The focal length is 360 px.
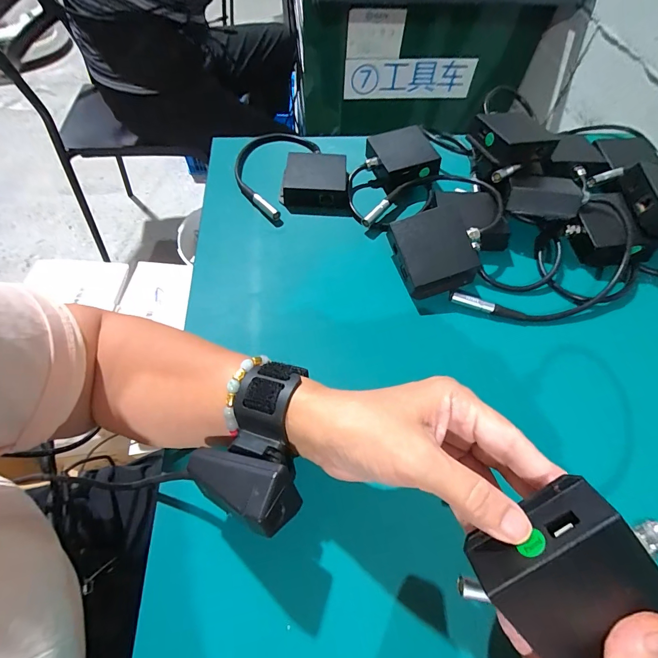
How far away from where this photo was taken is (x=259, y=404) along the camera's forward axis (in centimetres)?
21.2

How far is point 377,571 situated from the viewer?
240 millimetres

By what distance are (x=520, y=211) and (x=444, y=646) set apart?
14.69 inches

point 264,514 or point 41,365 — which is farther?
point 41,365

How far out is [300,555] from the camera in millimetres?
242

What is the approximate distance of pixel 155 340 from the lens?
10.26 inches

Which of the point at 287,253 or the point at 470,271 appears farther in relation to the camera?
the point at 287,253

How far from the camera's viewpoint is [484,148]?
401mm

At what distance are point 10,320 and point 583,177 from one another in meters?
0.554

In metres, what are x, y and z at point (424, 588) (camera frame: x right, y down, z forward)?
(0.062, 0.168, 0.235)

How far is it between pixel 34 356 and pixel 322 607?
0.229 metres

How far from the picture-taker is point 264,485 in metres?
0.191

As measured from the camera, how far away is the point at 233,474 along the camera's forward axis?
0.205 m

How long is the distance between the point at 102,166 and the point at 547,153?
1673 millimetres

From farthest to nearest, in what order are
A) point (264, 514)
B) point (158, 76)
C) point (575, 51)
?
point (158, 76) > point (575, 51) > point (264, 514)

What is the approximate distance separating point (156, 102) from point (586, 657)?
112.7 cm

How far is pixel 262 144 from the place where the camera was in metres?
0.479

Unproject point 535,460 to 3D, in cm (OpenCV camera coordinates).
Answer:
(10.3, 6.6, 18.1)

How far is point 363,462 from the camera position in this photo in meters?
0.181

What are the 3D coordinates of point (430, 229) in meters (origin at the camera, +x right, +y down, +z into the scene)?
(0.098, -0.095, 0.347)

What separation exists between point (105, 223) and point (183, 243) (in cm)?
72.7

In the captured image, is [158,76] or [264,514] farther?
[158,76]

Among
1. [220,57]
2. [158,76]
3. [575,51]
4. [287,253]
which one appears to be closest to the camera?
[287,253]
